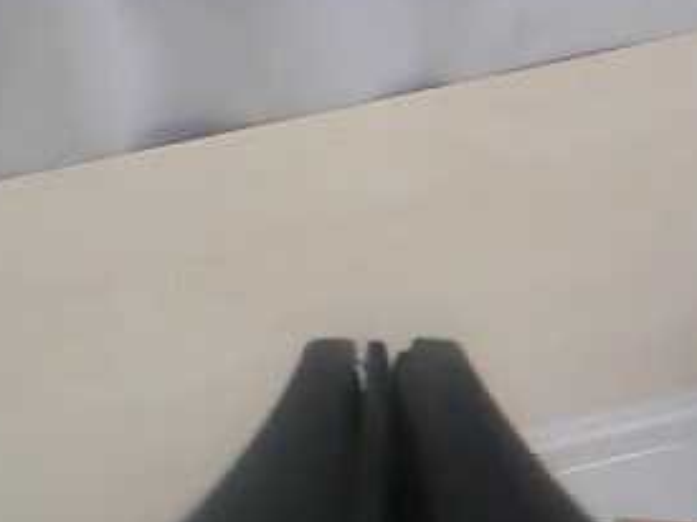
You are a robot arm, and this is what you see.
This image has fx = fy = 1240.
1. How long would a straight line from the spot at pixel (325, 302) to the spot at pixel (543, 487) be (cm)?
My estimate is 43.3 centimeters.
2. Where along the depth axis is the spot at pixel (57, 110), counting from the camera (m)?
About 0.649 meters.
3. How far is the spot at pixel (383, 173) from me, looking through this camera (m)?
Maybe 0.630 meters.
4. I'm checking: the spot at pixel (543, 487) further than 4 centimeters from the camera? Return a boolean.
true
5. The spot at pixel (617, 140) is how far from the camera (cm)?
It's about 64.6 centimeters away.
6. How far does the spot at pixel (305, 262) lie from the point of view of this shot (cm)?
Roughly 55.4 centimeters from the viewpoint.
